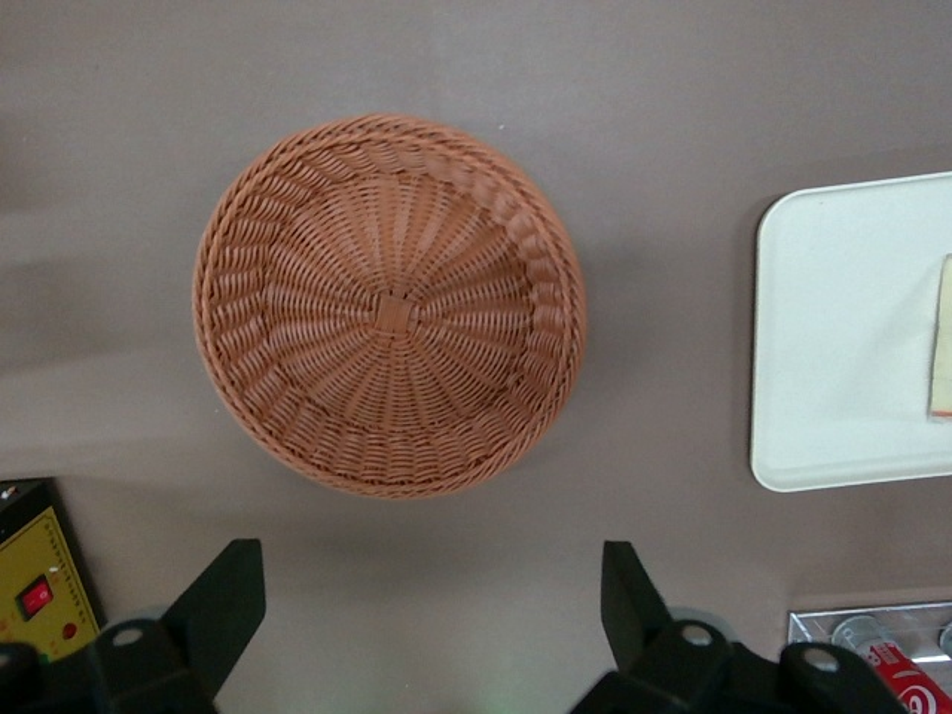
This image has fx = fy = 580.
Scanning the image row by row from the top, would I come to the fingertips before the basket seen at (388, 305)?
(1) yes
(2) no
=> 2
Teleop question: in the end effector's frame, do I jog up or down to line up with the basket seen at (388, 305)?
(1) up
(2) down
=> 1
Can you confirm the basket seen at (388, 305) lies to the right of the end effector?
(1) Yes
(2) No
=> 2
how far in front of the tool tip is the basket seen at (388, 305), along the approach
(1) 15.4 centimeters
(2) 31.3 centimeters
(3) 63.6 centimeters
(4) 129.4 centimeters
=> 2
